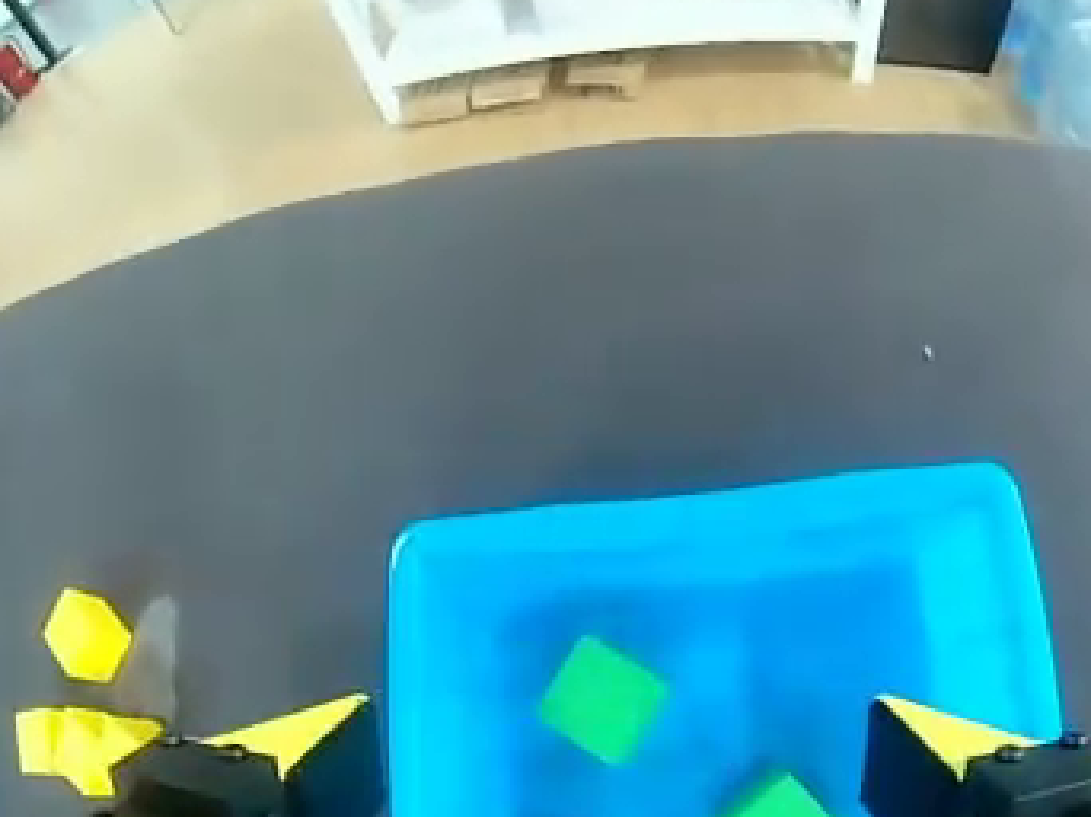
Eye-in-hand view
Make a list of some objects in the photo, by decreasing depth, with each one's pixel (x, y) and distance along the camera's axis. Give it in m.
- cardboard box: [515, 84], 1.298 m
- cardboard box: [601, 74], 1.276 m
- green cube: [601, 697], 0.197 m
- yellow block: [955, 742], 0.087 m

